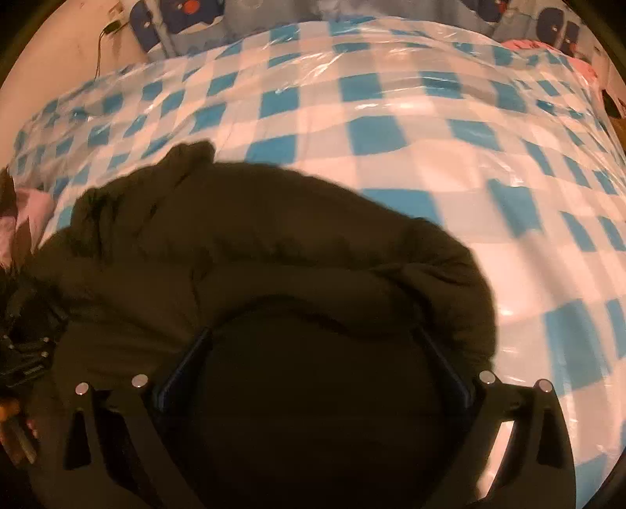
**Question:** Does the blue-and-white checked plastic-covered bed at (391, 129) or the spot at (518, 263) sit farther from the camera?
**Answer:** The blue-and-white checked plastic-covered bed at (391, 129).

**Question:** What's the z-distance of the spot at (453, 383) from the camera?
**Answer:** 6.8 centimeters.

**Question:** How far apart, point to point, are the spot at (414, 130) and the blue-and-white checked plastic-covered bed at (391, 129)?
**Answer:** 2.5 centimeters.

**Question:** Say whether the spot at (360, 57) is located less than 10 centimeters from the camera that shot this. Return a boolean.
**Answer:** False

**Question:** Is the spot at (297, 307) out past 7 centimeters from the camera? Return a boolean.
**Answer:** True

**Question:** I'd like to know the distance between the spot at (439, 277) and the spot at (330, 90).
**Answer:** 29.7 centimeters.

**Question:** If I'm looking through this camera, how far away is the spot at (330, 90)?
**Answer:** 27.2 centimeters.

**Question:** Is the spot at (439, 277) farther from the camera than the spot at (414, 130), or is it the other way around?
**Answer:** The spot at (414, 130).

